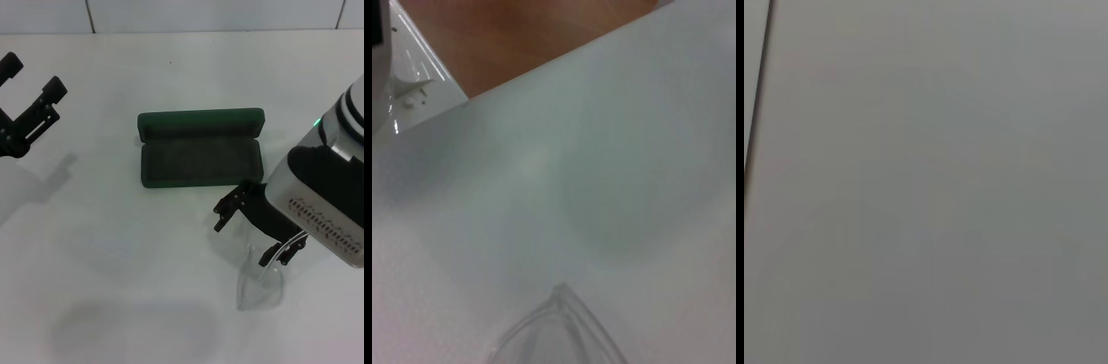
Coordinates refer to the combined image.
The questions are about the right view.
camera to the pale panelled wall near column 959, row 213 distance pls About 21.7 inches
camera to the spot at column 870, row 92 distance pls About 20.9 inches
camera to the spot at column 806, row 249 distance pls About 19.1 inches
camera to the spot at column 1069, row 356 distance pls About 22.8 inches
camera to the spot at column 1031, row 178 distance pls About 23.3 inches
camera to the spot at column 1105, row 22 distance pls About 26.4 inches
